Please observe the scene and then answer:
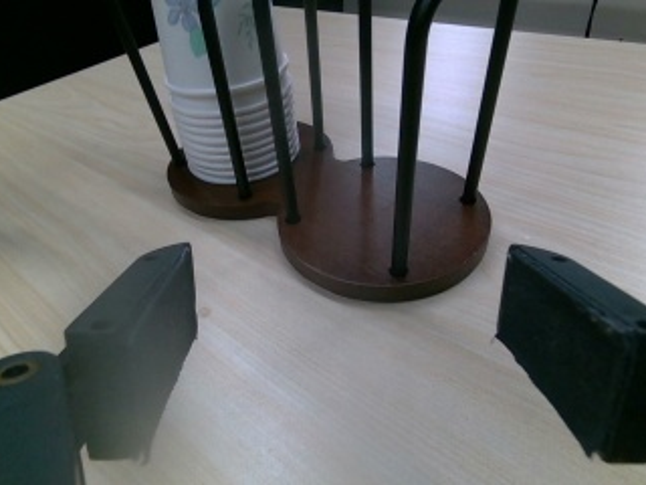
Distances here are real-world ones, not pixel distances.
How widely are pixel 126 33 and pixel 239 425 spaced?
0.664 ft

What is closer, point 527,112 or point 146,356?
point 146,356

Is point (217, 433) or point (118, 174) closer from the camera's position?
point (217, 433)

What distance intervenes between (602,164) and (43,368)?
0.30 meters

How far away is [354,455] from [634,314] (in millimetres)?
105

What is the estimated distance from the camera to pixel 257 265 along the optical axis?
220 mm

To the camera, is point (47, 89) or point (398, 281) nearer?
point (398, 281)

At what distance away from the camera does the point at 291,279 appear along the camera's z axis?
21.0 cm

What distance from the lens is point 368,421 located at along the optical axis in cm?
15.4

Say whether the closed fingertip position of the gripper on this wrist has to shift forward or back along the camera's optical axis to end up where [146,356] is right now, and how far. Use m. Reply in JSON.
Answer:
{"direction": "back", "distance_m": 0.040}

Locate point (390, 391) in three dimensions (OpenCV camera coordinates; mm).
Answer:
(25, 55, 163)

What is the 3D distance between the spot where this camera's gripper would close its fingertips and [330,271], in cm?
8.5

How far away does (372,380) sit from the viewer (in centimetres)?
16.7

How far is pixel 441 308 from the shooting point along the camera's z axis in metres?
0.19

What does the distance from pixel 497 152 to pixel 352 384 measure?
19.1 cm

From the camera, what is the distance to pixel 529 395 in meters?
0.16

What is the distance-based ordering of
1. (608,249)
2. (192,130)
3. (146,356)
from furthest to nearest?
1. (192,130)
2. (608,249)
3. (146,356)

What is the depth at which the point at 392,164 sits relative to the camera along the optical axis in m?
0.26

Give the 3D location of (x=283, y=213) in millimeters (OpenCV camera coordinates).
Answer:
(-21, -16, 232)

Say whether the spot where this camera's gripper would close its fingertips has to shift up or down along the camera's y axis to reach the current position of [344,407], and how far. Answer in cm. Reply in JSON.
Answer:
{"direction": "down", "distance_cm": 5.3}

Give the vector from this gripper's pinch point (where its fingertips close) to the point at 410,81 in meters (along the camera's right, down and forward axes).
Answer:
(0.021, -0.054, 0.019)

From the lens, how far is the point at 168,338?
84 millimetres

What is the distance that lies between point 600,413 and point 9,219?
316 millimetres

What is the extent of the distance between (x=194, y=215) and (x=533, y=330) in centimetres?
21.1

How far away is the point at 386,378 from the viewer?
16.7 centimetres

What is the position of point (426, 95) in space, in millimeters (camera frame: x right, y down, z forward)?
(84, -119, 359)

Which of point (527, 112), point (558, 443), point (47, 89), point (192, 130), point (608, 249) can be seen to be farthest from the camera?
point (47, 89)
